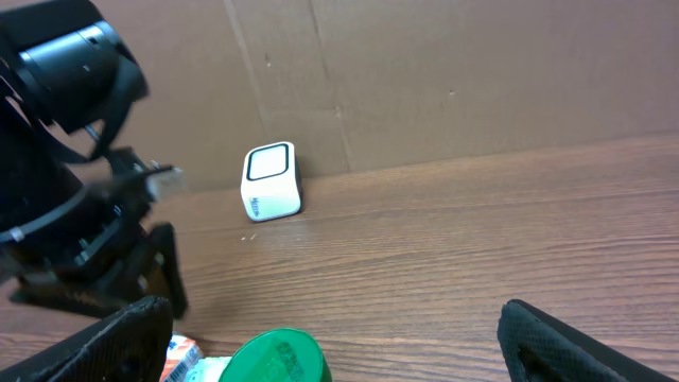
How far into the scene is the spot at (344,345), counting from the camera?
about 30.6 cm

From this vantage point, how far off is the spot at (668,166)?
about 42.8 cm

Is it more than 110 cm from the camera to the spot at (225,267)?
nope

